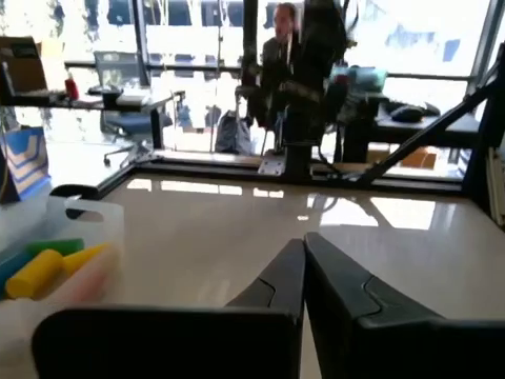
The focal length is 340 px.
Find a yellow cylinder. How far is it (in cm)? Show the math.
Pixel: (39, 273)
Edge pixels: (26, 265), (43, 285)
Size in pixels = √((43 - 26)² + (285 - 265)²) = 26 px
Actual size ≈ 3.0 cm
Distance from the camera = focal length · actual size / size in pixels = 340 · 3.0 / 26 = 39.2 cm
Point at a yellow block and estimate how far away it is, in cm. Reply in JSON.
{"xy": [85, 253], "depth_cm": 41.3}
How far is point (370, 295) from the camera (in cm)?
6.5
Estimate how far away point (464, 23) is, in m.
3.153
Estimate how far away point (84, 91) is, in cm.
214.6
